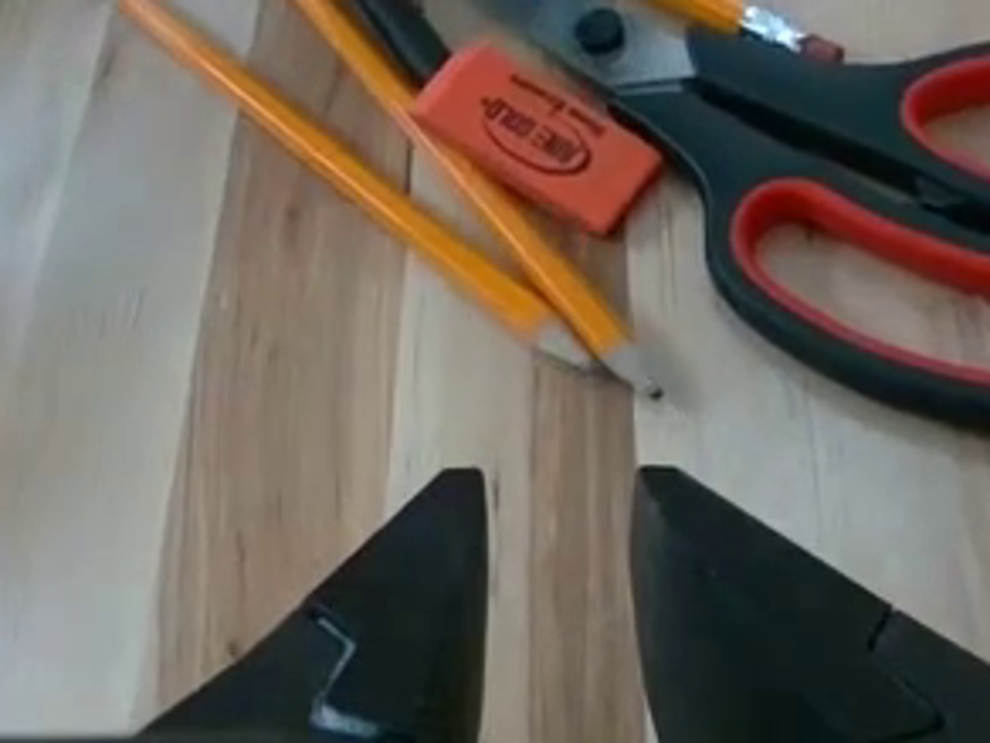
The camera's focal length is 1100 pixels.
If the robot grabbed at the view's centre and missed the scissors, which way should the next attempt move, left or right? Right.
Does a tool sliding straight from the orange eraser to the scissors move toward the image's right edge? Yes.
